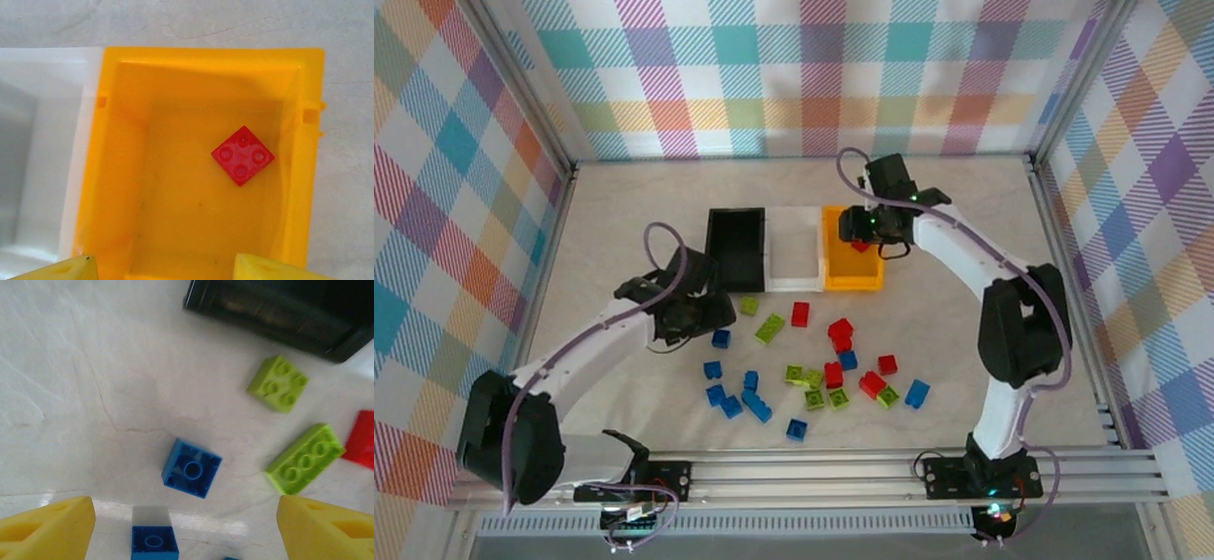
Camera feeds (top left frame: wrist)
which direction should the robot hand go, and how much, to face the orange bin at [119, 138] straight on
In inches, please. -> left 1 in and up 0 in
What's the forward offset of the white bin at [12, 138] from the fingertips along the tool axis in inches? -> 6 in
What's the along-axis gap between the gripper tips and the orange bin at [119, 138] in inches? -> 4 in
